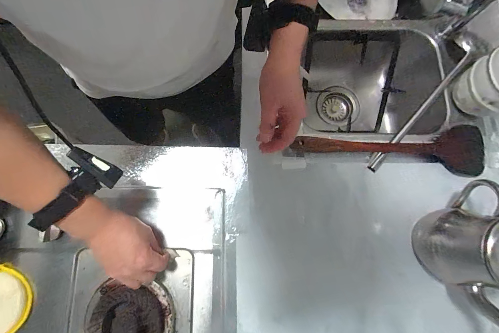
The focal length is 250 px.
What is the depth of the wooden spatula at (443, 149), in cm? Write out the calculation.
Edges: (292, 151), (484, 151)
Actual size ≈ 36.9 cm
Size in the image = 484 - 292 = 192 px
Depth = focal length * actual size / size in the image = 250 * 36.9 / 192 = 48.0 cm
